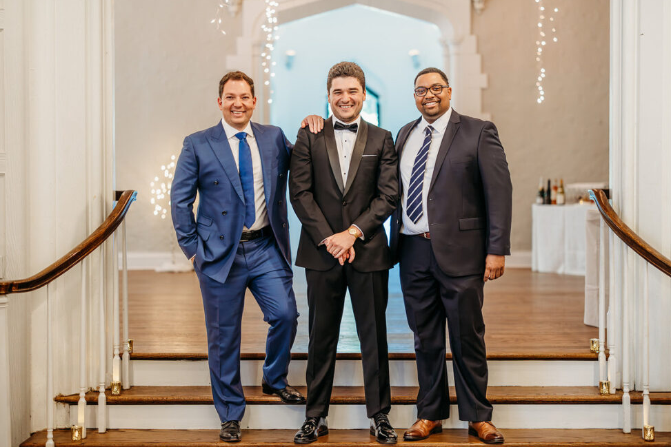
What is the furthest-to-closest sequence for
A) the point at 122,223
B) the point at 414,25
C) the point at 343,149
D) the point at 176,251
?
1. the point at 414,25
2. the point at 176,251
3. the point at 122,223
4. the point at 343,149

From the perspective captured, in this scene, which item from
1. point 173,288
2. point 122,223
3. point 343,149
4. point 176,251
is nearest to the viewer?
point 343,149

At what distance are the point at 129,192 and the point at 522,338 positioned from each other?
248cm

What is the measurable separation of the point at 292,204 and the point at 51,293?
1344mm

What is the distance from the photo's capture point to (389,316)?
16.6ft

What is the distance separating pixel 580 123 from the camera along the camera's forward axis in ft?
26.3

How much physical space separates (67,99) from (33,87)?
0.56 ft

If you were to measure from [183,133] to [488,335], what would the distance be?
16.3 feet

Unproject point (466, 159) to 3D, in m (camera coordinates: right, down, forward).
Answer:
(0.61, -0.30, 3.02)

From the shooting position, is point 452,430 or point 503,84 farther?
point 503,84

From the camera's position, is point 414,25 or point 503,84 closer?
point 503,84

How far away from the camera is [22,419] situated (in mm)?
3279

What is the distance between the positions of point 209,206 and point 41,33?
1.26m

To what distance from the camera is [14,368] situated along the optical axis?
327 cm

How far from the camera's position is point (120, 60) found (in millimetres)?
7756

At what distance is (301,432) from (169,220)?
526 centimetres

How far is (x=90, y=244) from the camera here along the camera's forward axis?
130 inches

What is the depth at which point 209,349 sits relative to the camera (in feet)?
10.4

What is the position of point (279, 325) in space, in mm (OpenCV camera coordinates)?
(-276, 504, 3200)

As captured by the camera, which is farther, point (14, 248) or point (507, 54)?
point (507, 54)

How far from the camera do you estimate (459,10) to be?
793 cm

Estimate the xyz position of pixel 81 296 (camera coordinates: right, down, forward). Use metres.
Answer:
(-1.31, 0.38, 3.36)

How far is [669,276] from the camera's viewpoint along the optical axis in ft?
10.8
